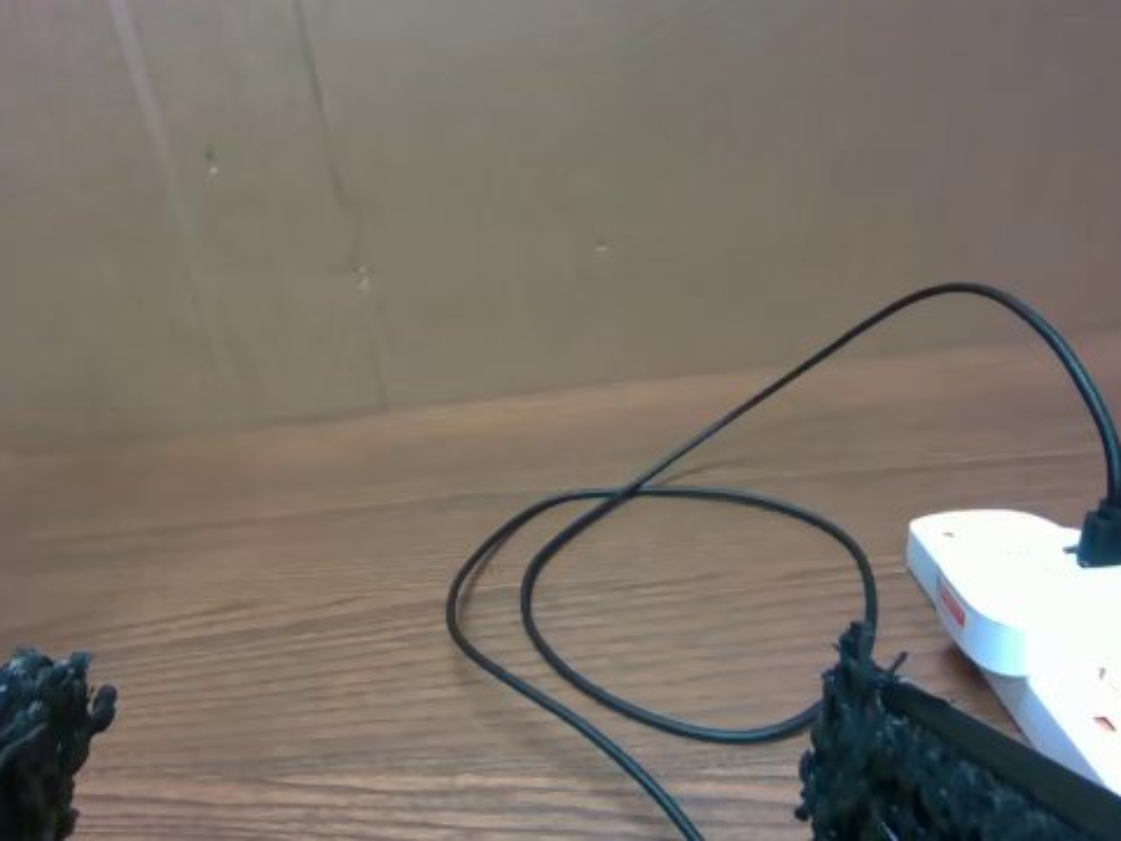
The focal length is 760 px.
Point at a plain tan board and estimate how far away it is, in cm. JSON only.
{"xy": [659, 176], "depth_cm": 56.3}
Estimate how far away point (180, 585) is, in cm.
47.5
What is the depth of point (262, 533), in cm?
51.7
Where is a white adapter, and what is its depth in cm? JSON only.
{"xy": [1068, 629], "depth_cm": 26.4}
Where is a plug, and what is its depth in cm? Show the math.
Location: (1110, 524)
Endpoints: (1100, 566), (1115, 502)
Apparent size = sqrt((1115 - 1100)^2 + (566 - 502)^2) = 66 px
Real size ≈ 2.4 cm
Depth = focal length * real size / apparent size = 760 * 2.4 / 66 = 27.6 cm
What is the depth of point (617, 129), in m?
0.55
